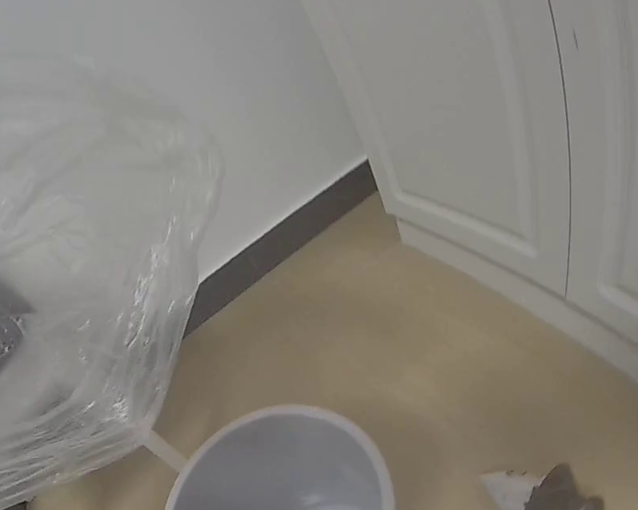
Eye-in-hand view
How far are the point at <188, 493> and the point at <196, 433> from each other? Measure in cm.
36.6 cm

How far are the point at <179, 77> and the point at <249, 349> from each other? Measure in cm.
56.2 cm

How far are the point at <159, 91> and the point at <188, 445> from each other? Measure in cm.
68.3 cm

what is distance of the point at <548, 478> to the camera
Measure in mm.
347 mm

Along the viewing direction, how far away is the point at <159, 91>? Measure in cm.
76.2 cm

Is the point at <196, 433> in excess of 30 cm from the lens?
yes

